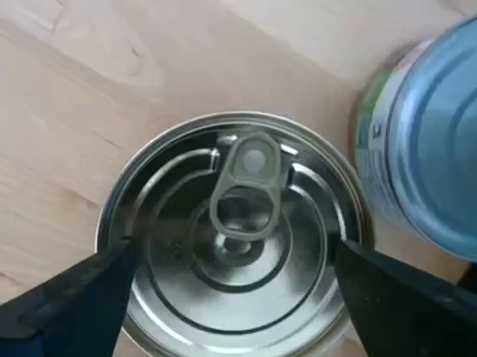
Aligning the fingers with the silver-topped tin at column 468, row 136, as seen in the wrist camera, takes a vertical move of 3.2 cm up.
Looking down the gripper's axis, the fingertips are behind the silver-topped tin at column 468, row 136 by 2.7 cm.
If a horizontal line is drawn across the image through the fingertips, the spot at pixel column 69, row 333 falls below it.
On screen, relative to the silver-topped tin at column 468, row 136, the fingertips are lower.
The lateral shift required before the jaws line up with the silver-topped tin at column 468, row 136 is 8.2 cm right.
